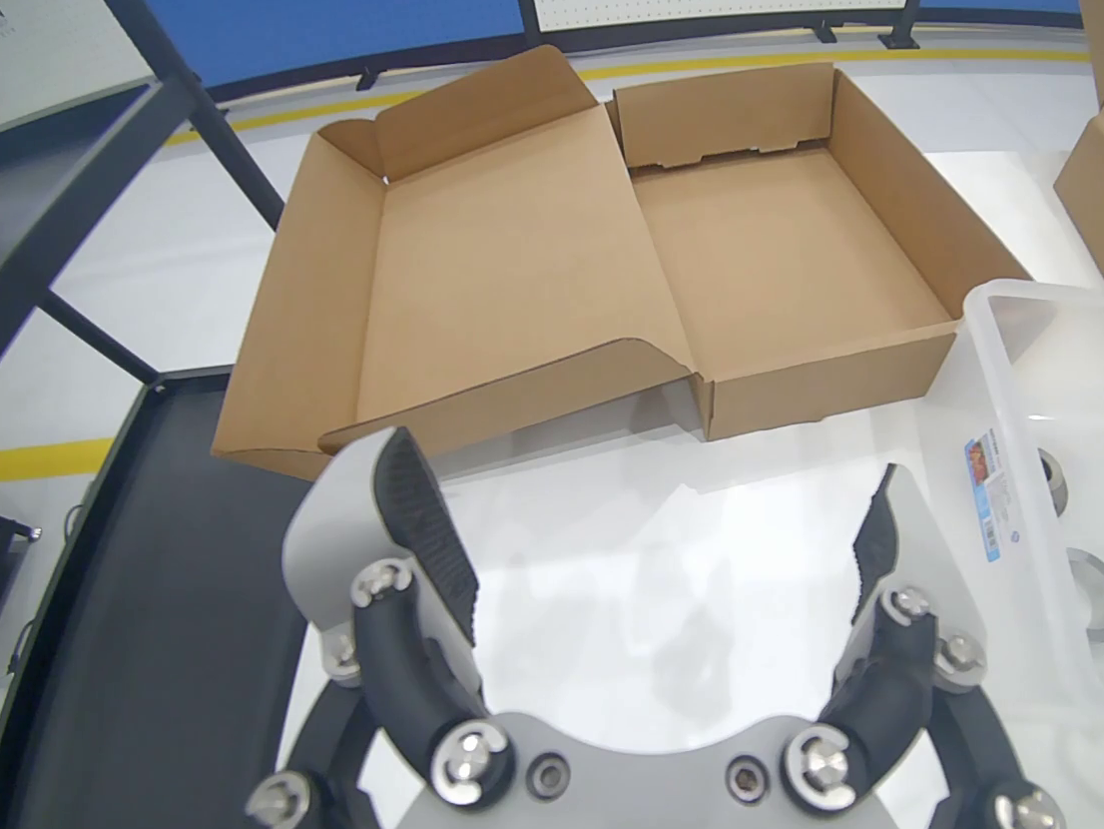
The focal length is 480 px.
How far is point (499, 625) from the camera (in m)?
0.255
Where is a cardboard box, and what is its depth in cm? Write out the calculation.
Pixel: (475, 269)
Edge pixels: (262, 278), (970, 209)
Size in the image = sqrt((970 - 262)^2 + (278 - 209)^2) = 711 px
Actual size ≈ 43.9 cm
Distance = focal length * actual size / size in the image = 480 * 43.9 / 711 = 29.6 cm
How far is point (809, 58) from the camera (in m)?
1.464
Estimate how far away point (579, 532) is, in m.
0.275
